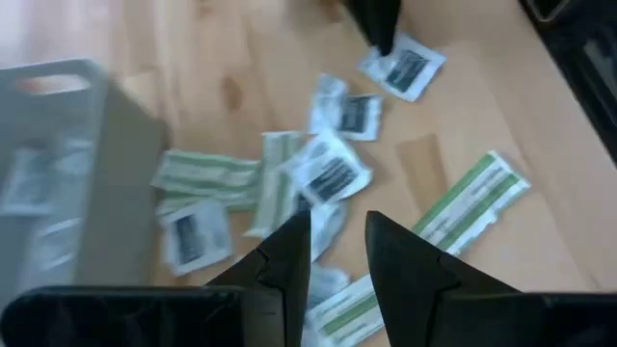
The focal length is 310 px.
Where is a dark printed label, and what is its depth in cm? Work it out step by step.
Position in the image: (412, 63)
Edge pixels: (395, 87), (416, 54)
Size in pixels = sqrt((416 - 395)**2 + (87 - 54)**2) = 39 px
Actual size ~ 3.3 cm
Depth = focal length * actual size / size in pixels = 310 * 3.3 / 39 = 26.2 cm
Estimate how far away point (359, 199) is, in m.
0.233
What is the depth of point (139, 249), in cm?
24.8
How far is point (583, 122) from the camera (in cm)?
22.0
